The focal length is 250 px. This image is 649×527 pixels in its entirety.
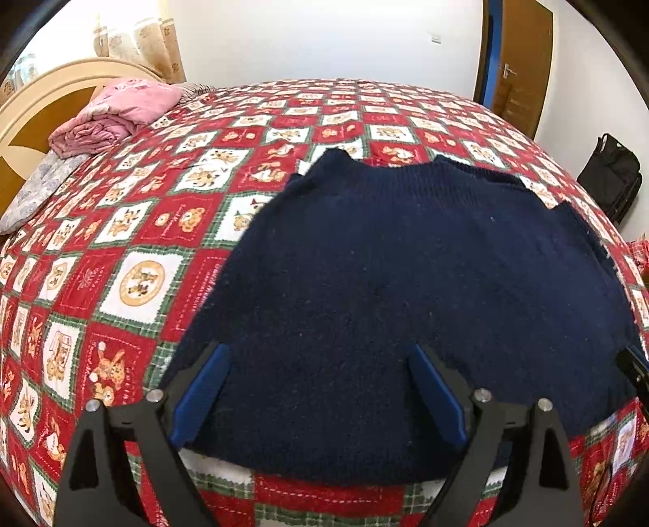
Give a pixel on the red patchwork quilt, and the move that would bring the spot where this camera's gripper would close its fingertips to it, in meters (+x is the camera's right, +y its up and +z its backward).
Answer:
(134, 243), offset (-0.196, 0.069, -0.080)

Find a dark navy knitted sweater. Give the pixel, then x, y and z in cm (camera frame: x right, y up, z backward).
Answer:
(406, 264), at (5.4, 0.7, -14.4)

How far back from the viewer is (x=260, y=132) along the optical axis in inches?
15.63

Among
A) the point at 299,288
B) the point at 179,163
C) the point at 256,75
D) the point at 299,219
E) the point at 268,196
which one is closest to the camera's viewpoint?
the point at 299,288

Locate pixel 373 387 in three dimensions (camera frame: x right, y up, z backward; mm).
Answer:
(25, -50, -101)

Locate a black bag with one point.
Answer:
(612, 178)

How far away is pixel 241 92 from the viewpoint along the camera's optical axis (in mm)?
811

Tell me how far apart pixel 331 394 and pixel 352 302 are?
0.05 m

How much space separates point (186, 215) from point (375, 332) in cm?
22.5

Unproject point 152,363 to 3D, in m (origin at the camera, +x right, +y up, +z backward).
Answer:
(-0.113, -0.061, -0.135)

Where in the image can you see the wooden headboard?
[36, 105]

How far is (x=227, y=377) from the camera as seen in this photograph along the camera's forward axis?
0.10 meters

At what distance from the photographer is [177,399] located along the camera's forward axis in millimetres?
65

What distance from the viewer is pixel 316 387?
0.10 meters

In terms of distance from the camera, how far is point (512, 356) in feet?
0.33

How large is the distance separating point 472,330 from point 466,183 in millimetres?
167

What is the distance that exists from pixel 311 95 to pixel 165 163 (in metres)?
0.53

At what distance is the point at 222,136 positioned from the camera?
40.1 cm

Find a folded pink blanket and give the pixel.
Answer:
(113, 117)

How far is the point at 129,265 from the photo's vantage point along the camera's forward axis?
0.19 metres

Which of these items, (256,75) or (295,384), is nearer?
(295,384)

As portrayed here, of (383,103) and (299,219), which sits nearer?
(299,219)

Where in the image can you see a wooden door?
(523, 61)
